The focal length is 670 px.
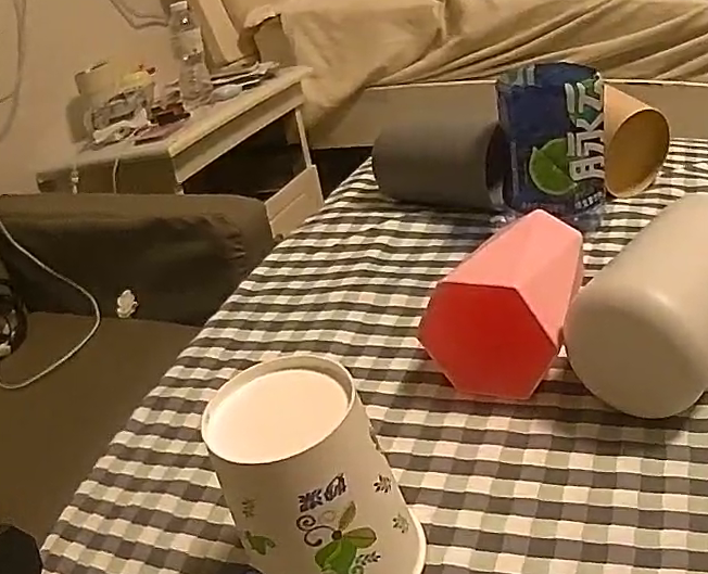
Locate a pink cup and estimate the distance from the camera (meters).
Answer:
(503,309), 0.281 meters

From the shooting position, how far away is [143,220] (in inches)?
34.28

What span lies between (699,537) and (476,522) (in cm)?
8.7

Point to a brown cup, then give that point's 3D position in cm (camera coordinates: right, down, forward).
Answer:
(639,141), at (20.1, -11.1, 45.0)

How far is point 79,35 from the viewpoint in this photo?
1.287 meters

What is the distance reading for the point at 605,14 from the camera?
46.17 inches

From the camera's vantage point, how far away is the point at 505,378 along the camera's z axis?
29.9 centimetres

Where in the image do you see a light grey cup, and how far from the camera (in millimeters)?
(666, 304), 239 millimeters

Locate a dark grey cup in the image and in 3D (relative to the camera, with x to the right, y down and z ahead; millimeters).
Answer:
(438, 165), at (57, -86, 466)

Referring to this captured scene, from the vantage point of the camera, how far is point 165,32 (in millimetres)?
1510

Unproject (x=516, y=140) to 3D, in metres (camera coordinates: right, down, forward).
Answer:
(0.097, -0.092, 0.401)

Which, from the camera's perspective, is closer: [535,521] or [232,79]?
[535,521]

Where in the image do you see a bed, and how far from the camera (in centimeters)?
(660, 11), 112.1 centimeters

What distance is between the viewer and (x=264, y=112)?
1312mm

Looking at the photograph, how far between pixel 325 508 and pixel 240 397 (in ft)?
0.159

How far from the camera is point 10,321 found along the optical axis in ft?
3.168

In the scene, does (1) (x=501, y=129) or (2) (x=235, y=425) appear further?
(1) (x=501, y=129)

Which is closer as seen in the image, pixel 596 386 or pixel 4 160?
pixel 596 386

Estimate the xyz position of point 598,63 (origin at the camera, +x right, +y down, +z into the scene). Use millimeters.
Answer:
(458, -459, 1223)

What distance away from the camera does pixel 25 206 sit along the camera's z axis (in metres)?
1.016

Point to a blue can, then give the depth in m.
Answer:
[557,157], 0.392 m

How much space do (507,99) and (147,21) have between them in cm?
132.3

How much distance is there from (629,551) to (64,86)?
1385 millimetres
